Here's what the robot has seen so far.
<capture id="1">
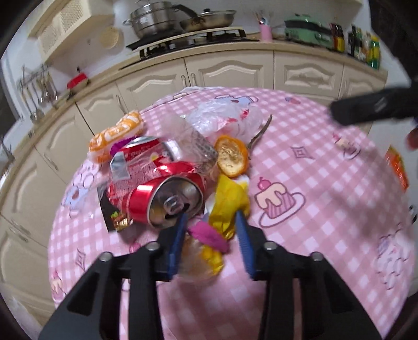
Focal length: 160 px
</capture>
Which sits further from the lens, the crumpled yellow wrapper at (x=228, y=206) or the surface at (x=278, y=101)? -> the surface at (x=278, y=101)
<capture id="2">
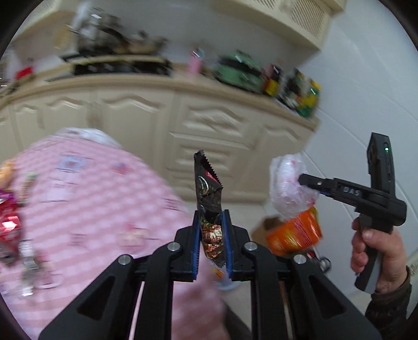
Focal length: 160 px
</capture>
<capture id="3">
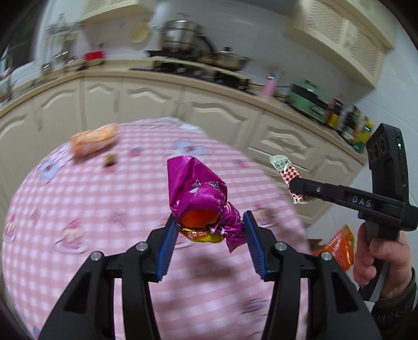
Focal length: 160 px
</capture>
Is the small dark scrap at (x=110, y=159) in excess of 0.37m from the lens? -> no
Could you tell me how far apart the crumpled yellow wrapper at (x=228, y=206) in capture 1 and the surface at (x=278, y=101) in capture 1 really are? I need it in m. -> about 0.253m
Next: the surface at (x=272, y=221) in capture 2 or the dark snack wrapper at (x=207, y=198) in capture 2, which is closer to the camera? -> the dark snack wrapper at (x=207, y=198) in capture 2
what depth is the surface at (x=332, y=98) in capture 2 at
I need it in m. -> about 0.662m
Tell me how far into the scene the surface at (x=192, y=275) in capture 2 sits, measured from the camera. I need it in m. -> about 0.062m
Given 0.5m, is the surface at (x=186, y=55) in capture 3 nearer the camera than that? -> no
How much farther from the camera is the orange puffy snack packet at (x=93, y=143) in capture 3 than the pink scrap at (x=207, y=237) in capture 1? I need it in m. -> 0.145m
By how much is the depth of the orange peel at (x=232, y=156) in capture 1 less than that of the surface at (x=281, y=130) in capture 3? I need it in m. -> 0.593m
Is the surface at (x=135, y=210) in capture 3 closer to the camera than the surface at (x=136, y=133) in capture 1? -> yes
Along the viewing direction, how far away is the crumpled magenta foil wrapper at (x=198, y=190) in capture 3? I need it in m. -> about 0.102m
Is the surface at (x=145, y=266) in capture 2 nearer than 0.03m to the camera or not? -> no
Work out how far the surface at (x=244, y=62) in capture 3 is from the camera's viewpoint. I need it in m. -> about 0.789m
